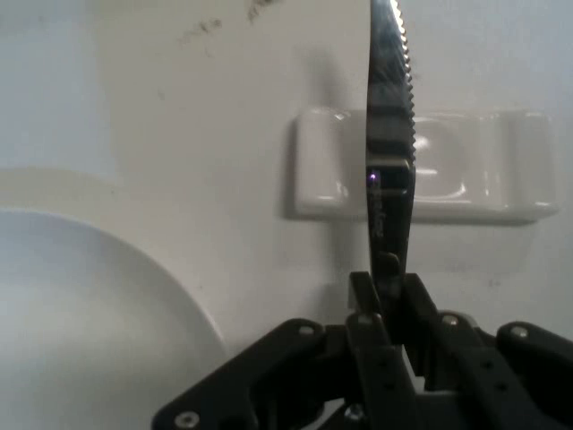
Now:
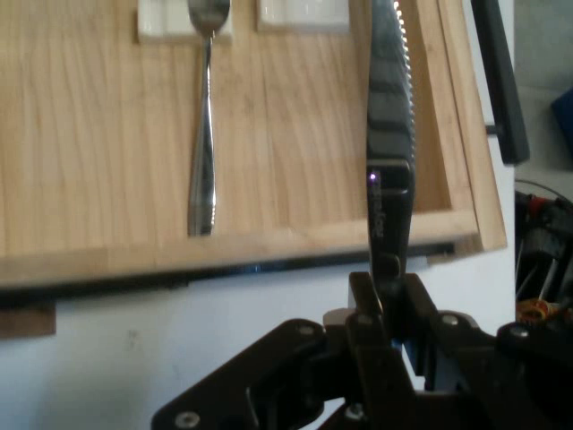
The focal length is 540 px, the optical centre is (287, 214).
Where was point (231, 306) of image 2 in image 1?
out of view
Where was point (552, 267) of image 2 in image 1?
out of view
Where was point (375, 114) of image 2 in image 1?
moved
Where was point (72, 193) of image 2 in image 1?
out of view
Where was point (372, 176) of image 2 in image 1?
moved
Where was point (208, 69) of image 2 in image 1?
out of view
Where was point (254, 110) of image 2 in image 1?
out of view
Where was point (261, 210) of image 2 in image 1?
out of view
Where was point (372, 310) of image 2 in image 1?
on the gripper
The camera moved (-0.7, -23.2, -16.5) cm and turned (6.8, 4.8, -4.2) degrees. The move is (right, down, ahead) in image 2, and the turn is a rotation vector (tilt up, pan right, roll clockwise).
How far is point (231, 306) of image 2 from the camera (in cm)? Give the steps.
In image 1: out of view, so can't triangulate
Estimated depth ≈ 43.0 cm
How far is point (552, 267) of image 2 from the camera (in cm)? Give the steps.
In image 1: out of view, so can't triangulate
Estimated depth ≈ 73.4 cm
